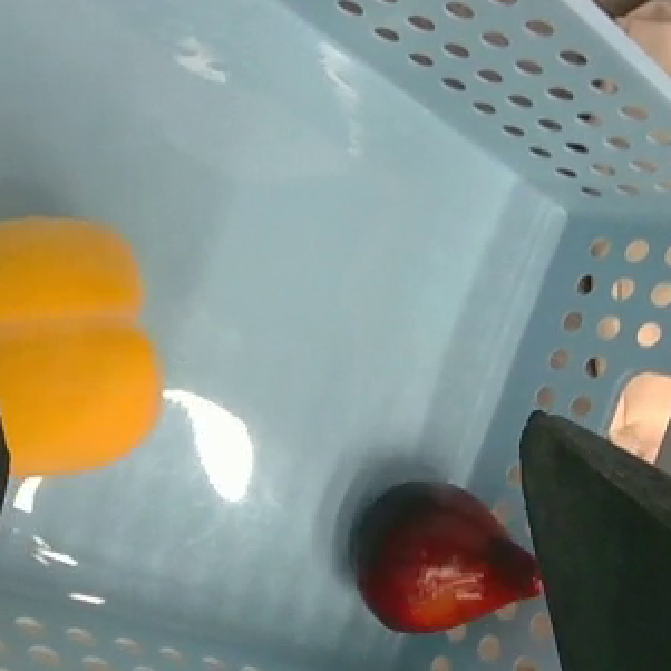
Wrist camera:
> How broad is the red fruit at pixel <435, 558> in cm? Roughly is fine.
roughly 5 centimeters
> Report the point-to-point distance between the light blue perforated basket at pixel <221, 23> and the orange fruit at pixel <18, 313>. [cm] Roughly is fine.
roughly 12 centimeters
